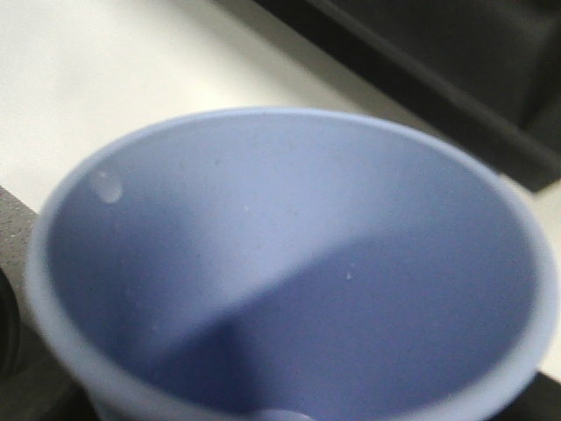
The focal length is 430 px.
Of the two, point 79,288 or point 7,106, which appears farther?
point 7,106

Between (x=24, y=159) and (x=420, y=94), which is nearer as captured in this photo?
(x=420, y=94)

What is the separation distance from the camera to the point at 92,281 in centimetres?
8.2

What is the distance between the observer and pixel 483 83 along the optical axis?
0.260 meters

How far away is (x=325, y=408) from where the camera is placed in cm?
13.0

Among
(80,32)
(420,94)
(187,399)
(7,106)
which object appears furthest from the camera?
(7,106)

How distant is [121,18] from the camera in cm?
35.8

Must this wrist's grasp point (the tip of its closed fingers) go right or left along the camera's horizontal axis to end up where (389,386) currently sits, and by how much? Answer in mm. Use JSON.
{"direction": "right", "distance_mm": 20}

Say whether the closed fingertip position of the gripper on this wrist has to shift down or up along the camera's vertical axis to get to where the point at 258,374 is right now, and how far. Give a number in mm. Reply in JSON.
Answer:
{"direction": "down", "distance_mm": 23}

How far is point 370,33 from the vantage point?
0.257 m

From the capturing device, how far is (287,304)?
0.416 feet

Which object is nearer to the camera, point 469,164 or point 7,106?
point 469,164

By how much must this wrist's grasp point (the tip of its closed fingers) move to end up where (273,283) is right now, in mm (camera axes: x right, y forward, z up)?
(-4, 7, 8)

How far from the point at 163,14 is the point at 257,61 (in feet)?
0.282

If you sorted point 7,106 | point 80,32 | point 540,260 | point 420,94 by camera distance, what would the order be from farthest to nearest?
point 7,106
point 80,32
point 420,94
point 540,260

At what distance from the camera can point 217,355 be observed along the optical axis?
12.4 cm

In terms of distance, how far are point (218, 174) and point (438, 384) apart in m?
0.067

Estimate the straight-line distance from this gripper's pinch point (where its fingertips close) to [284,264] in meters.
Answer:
0.015

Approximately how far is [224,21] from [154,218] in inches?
10.99

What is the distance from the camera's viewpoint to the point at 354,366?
11.3 centimetres

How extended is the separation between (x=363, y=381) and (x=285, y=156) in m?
0.060

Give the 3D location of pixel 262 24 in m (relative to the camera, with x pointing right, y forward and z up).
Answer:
(-0.016, 0.331, 0.135)

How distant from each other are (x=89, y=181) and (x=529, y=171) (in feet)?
0.809

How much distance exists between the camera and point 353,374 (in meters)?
0.114

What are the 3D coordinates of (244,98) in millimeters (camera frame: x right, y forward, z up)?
(-32, 352, 84)

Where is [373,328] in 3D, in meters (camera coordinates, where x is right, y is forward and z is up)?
(0.019, 0.092, -0.027)

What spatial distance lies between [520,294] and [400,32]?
227 millimetres
